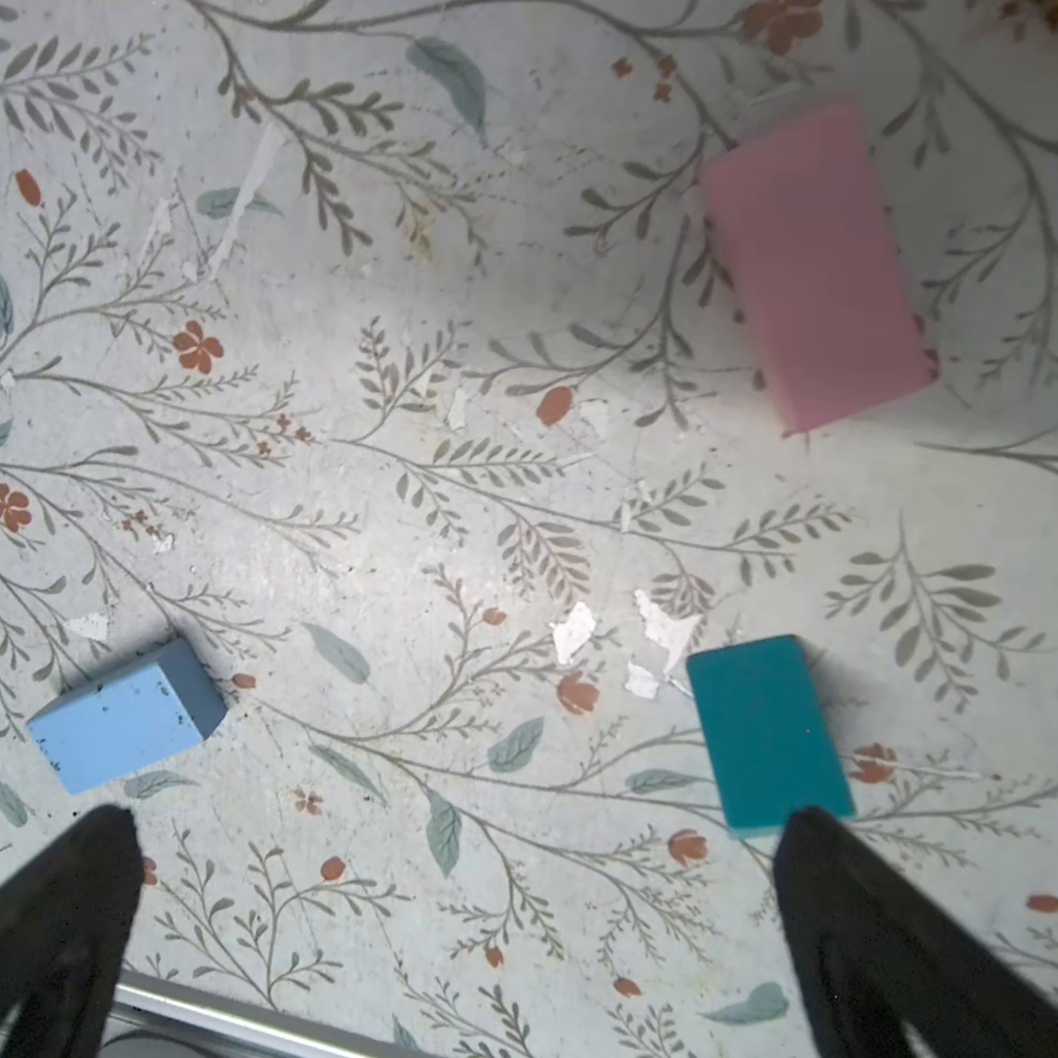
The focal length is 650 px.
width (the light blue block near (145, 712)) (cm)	3.0
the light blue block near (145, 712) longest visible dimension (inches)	2.4
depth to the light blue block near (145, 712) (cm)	20.4
